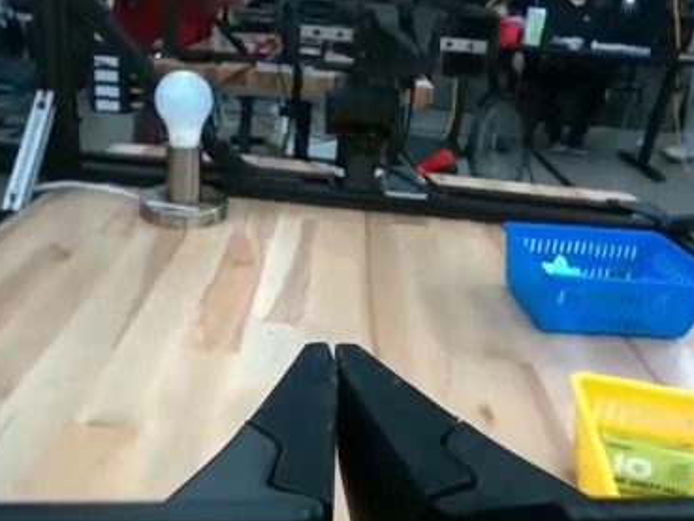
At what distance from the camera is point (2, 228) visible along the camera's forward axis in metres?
0.579

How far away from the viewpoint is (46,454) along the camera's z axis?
32.1 cm

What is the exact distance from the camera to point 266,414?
0.075 metres

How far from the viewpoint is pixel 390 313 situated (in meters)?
0.518

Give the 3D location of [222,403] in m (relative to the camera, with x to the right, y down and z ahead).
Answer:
(-0.080, 0.091, 0.382)

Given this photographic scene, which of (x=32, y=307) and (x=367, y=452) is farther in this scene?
(x=32, y=307)

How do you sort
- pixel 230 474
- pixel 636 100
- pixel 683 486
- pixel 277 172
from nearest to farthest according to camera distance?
pixel 230 474 < pixel 683 486 < pixel 277 172 < pixel 636 100

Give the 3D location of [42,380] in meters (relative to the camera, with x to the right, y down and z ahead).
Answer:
(-0.198, 0.078, 0.377)

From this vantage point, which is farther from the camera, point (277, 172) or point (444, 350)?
point (277, 172)

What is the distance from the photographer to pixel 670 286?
1.621 feet

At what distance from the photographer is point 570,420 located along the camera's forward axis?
0.414 m

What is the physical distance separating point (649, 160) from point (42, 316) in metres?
4.268

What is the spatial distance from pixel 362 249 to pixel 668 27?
3867mm

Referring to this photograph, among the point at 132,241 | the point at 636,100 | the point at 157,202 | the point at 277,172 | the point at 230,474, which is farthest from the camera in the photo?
the point at 636,100

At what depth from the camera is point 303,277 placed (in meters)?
0.558

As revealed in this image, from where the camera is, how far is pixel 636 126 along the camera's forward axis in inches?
163.95

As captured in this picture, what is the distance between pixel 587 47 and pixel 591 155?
0.835 metres

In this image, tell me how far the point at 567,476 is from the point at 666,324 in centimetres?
21.3

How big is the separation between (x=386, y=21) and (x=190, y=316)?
30.1 centimetres

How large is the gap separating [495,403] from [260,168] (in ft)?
1.488

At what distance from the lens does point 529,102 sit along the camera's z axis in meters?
3.892

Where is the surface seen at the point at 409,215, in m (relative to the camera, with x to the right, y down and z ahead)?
(0.070, -0.053, 0.731)
